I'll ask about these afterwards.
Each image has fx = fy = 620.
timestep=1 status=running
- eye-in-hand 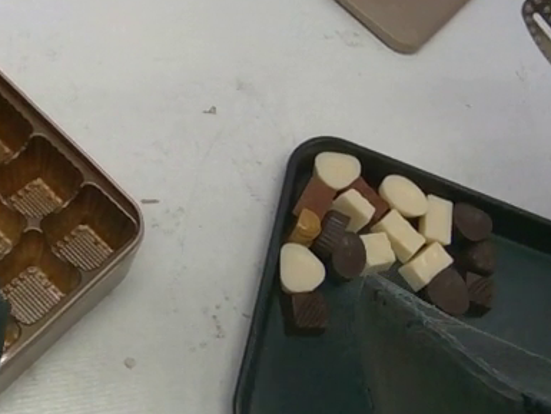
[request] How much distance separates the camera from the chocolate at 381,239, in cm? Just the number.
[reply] 45.2
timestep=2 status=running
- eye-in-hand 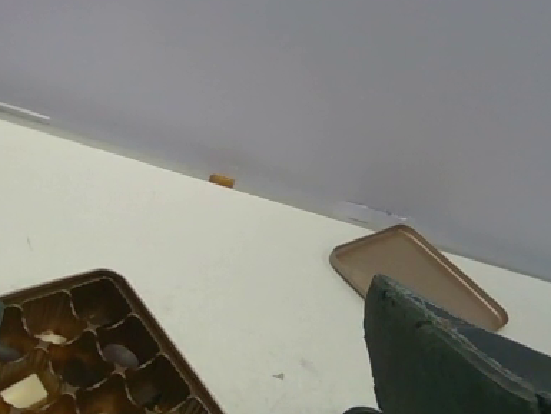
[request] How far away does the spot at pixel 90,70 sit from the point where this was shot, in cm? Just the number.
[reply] 71.9
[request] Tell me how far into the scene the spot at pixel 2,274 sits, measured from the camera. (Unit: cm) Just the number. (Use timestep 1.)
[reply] 33.4
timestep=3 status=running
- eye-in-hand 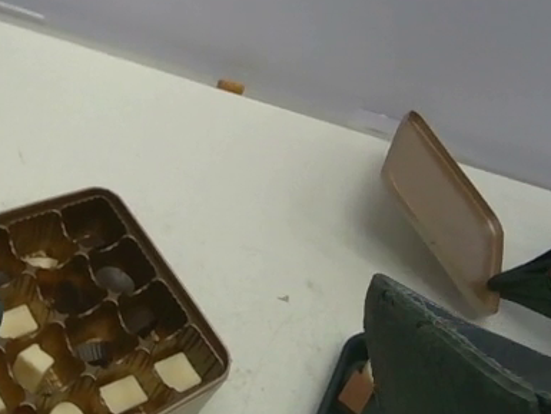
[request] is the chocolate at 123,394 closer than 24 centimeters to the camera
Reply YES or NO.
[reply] NO.
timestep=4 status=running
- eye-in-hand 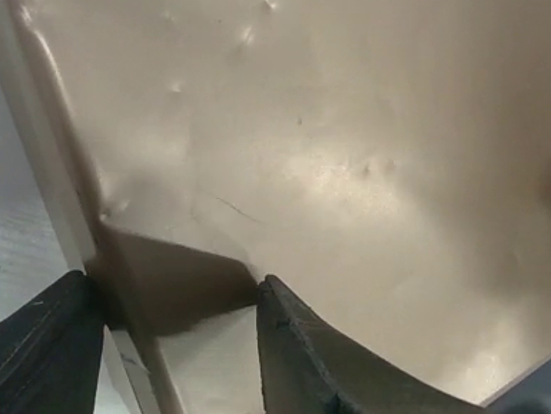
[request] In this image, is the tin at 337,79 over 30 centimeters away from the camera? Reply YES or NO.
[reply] NO.
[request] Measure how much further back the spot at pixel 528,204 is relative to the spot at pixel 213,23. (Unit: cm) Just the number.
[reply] 7.1
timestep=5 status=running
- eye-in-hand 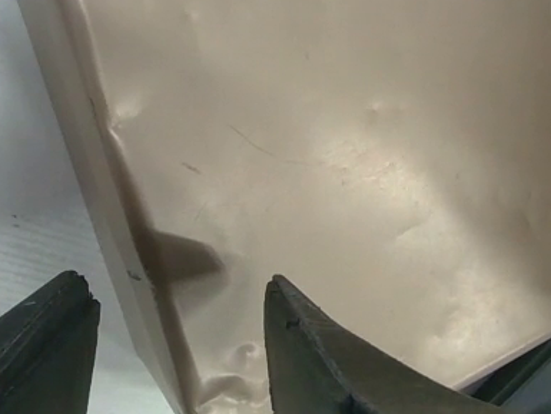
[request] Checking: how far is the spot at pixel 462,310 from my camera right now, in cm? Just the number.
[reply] 19.3
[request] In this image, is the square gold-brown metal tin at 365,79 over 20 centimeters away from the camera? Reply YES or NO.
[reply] NO.
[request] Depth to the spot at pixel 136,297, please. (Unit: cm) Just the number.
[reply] 16.0
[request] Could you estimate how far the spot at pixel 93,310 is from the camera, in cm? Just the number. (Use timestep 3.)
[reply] 42.1
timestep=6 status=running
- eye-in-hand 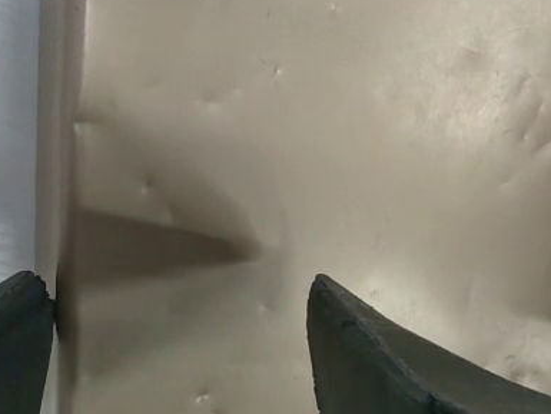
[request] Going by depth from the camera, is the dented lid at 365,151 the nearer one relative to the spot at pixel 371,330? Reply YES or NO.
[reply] NO.
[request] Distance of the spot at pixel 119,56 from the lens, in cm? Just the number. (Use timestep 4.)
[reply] 11.7
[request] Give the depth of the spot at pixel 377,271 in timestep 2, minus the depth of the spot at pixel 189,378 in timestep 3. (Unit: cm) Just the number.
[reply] 34.2
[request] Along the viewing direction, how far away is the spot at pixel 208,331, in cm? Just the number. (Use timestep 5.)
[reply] 15.2
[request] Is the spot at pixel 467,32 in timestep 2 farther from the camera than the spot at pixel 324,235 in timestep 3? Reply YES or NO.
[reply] YES.
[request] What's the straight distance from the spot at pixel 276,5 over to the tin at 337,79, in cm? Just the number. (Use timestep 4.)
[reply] 2.3
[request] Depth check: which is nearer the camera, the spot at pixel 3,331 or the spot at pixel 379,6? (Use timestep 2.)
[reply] spot at pixel 3,331
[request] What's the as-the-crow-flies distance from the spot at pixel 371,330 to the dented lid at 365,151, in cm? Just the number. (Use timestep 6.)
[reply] 6.5
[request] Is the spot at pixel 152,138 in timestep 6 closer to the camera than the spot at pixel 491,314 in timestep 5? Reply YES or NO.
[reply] YES.
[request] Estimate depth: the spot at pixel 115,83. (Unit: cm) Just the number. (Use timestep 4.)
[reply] 11.7
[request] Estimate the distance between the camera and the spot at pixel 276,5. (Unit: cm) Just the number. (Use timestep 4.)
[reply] 13.3
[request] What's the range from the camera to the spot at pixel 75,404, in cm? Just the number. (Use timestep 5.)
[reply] 12.1
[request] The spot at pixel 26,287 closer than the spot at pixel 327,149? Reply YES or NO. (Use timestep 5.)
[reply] NO.
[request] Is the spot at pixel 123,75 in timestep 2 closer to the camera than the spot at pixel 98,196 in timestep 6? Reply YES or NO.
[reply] NO.
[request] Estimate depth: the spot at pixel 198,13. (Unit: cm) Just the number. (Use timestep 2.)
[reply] 69.3
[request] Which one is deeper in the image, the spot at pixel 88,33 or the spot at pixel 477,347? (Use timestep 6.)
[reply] spot at pixel 477,347
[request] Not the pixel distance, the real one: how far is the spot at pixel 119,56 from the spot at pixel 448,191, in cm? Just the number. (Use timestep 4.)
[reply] 10.1
